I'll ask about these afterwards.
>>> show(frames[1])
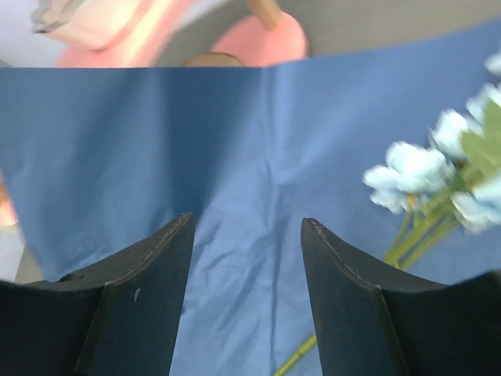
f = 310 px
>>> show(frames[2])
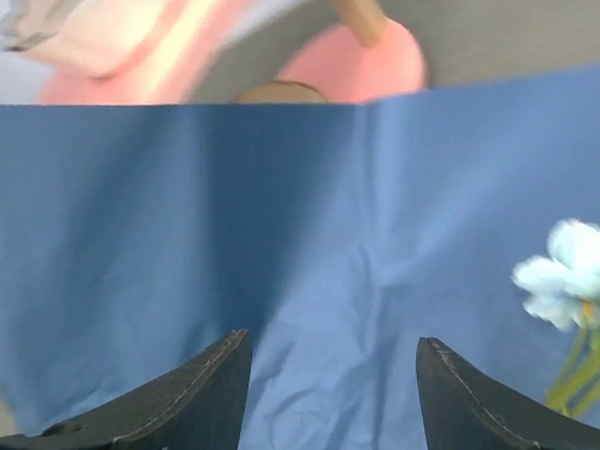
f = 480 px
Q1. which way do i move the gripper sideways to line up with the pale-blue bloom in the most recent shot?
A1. Right

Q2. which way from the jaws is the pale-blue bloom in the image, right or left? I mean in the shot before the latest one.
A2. Right

